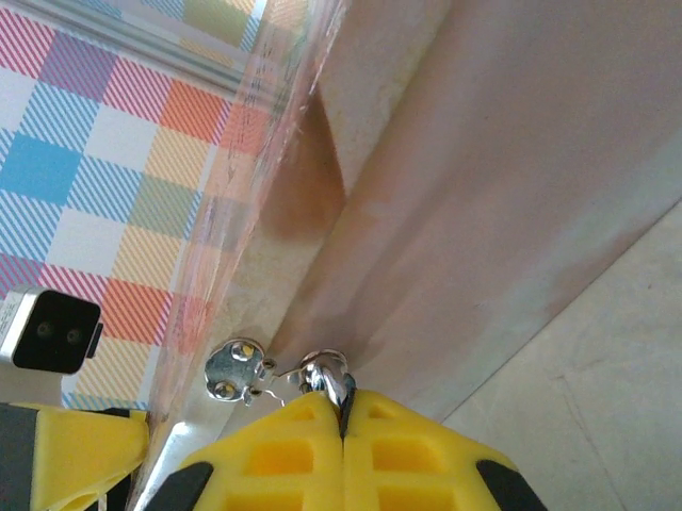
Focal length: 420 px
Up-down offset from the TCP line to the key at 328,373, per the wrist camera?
0.7 cm up
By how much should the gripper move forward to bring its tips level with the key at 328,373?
~0.6 cm
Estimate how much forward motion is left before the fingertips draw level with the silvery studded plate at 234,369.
~0.9 cm
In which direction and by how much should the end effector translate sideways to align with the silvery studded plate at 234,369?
2.6 cm to the left
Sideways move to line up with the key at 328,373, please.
0.3 cm to the left
